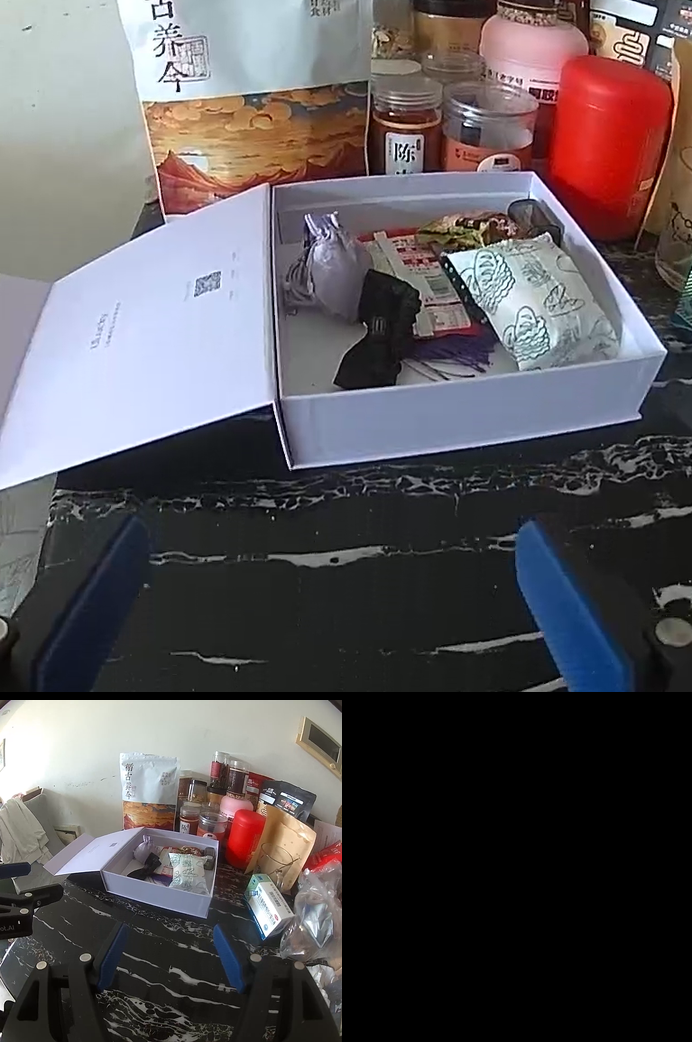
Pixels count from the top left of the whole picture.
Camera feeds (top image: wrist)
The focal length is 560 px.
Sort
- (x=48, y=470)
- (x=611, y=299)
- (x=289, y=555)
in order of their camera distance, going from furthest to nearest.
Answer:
(x=611, y=299) > (x=48, y=470) > (x=289, y=555)

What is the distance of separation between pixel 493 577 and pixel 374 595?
6.2 cm

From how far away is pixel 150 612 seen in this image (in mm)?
249

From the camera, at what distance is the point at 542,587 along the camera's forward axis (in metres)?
0.10

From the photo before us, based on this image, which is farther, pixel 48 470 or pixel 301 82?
pixel 301 82

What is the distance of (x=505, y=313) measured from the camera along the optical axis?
0.33 m

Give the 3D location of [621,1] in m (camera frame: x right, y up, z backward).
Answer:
(0.274, 0.342, -0.421)

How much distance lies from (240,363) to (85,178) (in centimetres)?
49.5

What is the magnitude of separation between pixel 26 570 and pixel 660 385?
2.213 feet

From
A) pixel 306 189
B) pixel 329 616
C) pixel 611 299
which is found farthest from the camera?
pixel 306 189

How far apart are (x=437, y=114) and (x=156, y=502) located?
0.38 meters

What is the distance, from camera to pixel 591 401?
307 mm

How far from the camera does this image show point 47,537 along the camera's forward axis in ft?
0.91

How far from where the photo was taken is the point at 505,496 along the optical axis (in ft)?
0.97

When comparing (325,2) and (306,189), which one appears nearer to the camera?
(325,2)

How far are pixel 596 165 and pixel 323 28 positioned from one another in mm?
252

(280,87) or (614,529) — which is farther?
(280,87)

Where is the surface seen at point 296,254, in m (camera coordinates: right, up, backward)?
(-0.040, 0.077, -0.456)

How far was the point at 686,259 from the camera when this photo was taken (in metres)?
0.40

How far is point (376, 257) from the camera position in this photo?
43.4 centimetres

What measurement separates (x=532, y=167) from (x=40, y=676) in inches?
21.58

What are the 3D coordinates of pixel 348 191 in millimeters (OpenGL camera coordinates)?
(2, 127, -444)

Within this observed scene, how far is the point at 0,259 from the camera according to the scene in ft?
2.30
